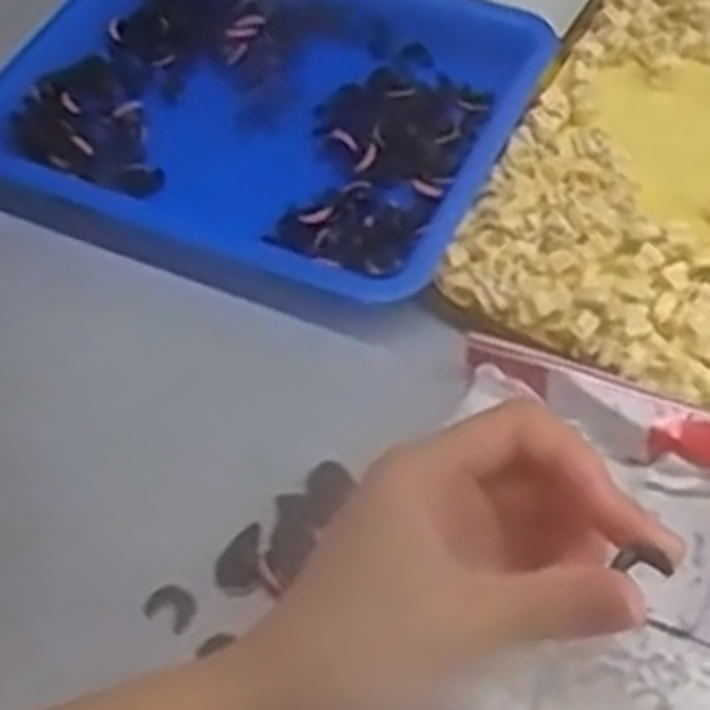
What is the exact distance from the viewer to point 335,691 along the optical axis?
32.9 cm

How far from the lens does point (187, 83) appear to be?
21.34 inches

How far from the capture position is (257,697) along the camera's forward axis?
332mm

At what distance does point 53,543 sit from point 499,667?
0.534 feet

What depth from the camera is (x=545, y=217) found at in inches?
18.64

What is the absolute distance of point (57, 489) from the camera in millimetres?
451

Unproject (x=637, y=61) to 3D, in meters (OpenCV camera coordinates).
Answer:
(0.126, -0.132, 0.528)

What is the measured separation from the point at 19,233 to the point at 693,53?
302mm

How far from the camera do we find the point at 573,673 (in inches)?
15.25

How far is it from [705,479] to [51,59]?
34.0 centimetres

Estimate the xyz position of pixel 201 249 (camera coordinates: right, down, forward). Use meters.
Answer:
(-0.059, -0.041, 0.467)

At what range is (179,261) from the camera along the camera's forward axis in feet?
1.55

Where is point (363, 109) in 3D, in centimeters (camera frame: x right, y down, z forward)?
(0.4, -10.6, 51.5)

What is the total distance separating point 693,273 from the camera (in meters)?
0.46

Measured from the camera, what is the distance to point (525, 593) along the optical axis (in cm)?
31.5
